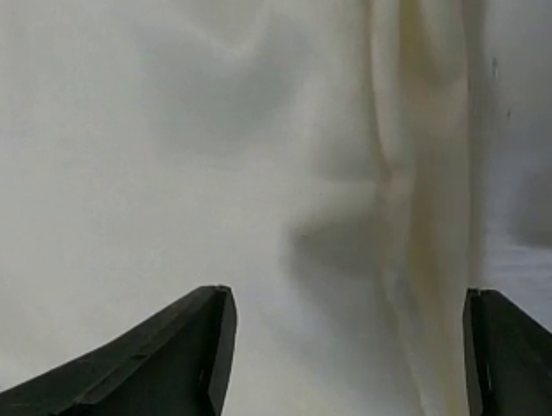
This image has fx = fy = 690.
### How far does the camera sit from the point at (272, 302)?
19.5 centimetres.

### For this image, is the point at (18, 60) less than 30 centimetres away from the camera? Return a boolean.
True

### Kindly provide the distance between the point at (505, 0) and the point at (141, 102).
9.8 centimetres.

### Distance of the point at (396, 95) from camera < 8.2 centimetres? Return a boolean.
False

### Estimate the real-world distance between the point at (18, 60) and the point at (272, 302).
9.7 centimetres.

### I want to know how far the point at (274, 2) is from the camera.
15.8 centimetres.

